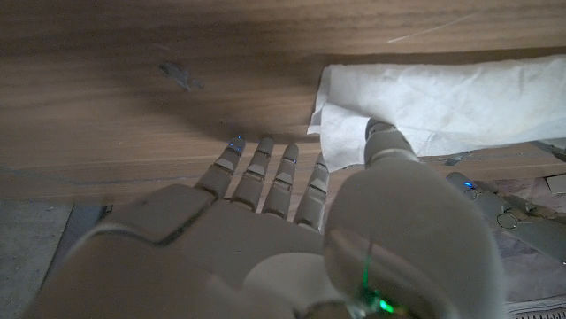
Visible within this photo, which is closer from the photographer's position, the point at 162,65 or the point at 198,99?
the point at 162,65

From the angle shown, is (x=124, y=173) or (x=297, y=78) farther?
(x=124, y=173)

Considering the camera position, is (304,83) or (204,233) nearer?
(204,233)

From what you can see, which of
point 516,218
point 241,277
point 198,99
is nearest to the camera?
point 241,277

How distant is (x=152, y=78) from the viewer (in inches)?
3.31

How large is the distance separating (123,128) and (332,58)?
12.4cm

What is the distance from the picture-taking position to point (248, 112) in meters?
0.112

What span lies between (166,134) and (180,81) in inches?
2.11

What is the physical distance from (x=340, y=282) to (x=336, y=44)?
0.074m

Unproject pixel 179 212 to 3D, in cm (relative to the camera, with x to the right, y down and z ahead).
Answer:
(-3.6, 1.4, 6.5)

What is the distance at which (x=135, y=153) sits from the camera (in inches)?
6.01

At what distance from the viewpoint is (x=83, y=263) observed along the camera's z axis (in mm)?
50

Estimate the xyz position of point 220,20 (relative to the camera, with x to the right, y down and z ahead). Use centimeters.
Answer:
(-2.2, -4.4, 6.4)

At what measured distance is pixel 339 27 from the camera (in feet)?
0.225

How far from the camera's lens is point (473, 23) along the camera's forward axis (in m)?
0.070

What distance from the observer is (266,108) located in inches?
4.29

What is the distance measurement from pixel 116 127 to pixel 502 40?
19.2 cm

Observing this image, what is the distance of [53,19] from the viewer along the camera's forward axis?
0.061m

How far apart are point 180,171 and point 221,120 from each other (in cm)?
10.7

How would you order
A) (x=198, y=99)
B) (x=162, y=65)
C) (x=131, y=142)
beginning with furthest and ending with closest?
(x=131, y=142) → (x=198, y=99) → (x=162, y=65)

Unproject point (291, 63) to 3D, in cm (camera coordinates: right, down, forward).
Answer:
(0.2, -3.9, 8.1)

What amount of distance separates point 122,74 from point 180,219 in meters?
0.064

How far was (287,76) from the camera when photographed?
88mm
